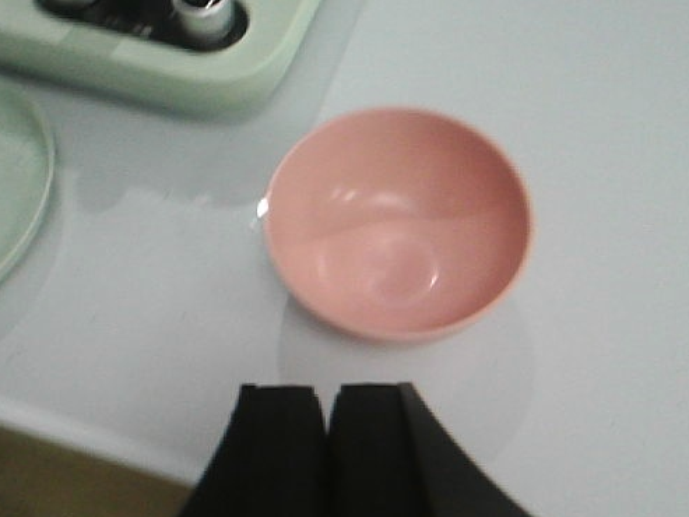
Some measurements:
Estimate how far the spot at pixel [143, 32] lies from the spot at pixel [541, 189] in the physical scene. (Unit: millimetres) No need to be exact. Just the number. 255
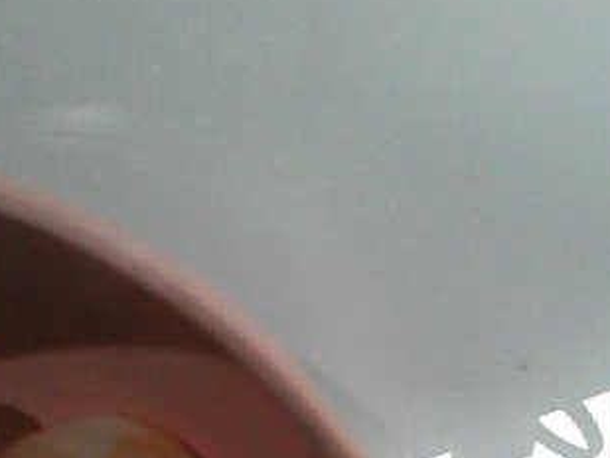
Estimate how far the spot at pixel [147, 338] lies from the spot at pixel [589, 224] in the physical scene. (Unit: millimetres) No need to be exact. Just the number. 72
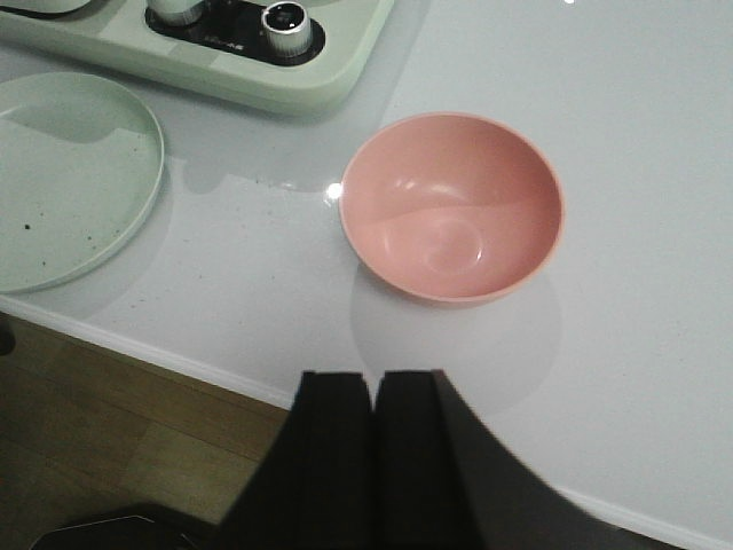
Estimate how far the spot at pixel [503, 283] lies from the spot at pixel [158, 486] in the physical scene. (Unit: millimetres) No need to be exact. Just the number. 941
